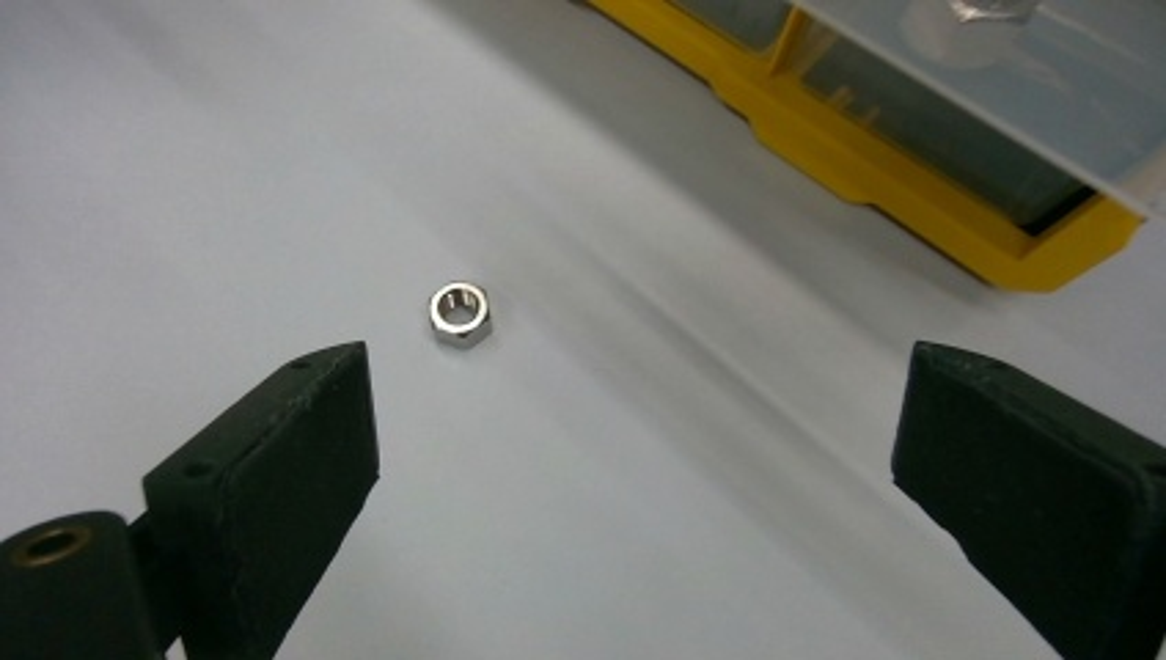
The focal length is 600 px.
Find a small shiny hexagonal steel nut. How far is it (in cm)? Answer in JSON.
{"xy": [460, 306], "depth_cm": 22.2}
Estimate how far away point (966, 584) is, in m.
0.19
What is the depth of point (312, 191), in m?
0.24
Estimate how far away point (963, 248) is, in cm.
22.8
